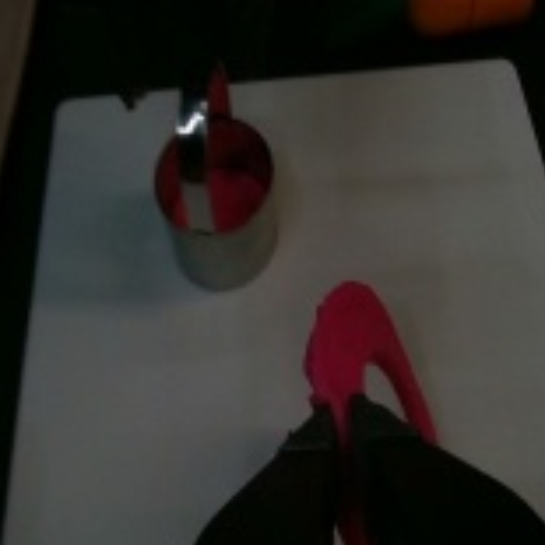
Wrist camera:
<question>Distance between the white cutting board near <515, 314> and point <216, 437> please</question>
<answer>roughly 15.7 centimetres</answer>
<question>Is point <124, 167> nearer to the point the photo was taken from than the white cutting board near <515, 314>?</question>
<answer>no</answer>
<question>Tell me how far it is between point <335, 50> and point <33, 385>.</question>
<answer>roughly 23.3 centimetres</answer>
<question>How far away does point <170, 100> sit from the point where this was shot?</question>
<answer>roughly 35.2 centimetres</answer>
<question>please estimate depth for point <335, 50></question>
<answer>roughly 36.4 centimetres</answer>
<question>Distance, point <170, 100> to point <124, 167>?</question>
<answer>roughly 4.5 centimetres</answer>
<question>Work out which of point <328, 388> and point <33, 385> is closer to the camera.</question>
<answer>point <328, 388></answer>
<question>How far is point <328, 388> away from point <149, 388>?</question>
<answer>roughly 15.7 centimetres</answer>
